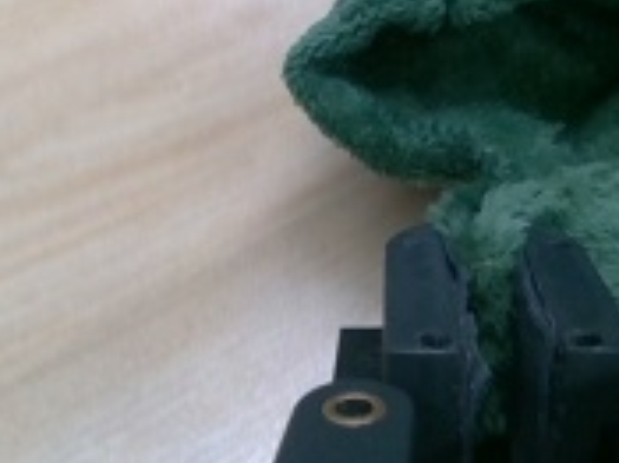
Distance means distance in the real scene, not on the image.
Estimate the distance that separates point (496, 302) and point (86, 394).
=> Looks like 9.0 centimetres.
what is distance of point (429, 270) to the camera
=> About 9.1 centimetres.
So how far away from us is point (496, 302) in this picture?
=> That's 9.2 centimetres.
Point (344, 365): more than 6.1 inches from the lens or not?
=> No
